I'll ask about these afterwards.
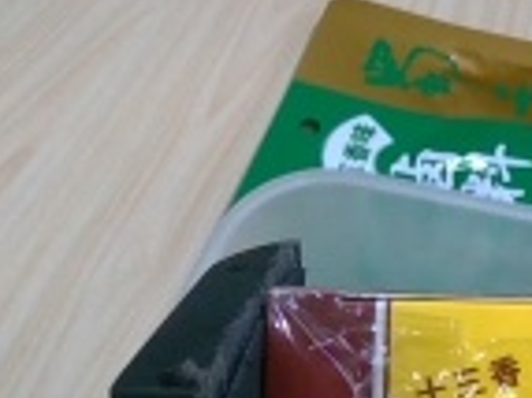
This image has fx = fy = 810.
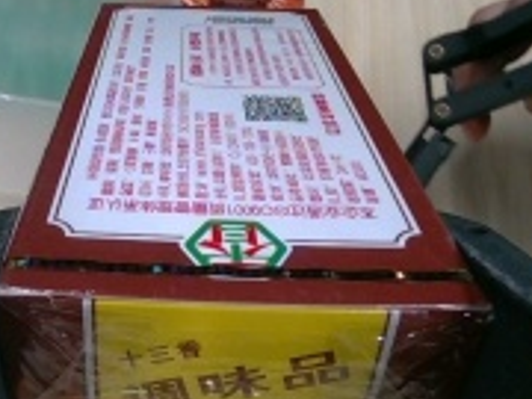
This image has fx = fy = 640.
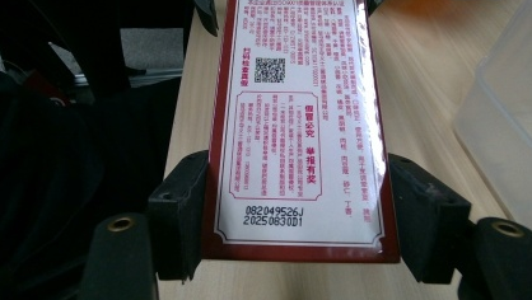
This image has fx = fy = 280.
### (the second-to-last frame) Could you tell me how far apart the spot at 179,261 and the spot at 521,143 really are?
Around 12.6 inches

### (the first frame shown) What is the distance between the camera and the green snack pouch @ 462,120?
Around 12.5 inches

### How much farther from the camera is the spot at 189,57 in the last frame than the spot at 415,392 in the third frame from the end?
7.8 inches

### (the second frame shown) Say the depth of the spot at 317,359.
Around 3.1 inches

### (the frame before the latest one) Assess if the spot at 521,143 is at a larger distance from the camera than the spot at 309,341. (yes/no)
Yes

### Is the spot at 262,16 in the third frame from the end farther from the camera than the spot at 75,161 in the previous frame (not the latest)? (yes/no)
Yes

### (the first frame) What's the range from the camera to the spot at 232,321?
Around 3.1 inches

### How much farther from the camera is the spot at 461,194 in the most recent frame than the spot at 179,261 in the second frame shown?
4.0 inches

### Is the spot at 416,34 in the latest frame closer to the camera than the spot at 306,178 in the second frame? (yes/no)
No

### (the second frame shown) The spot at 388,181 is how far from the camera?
Around 3.8 inches

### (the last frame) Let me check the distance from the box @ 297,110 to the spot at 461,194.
Around 6.1 inches

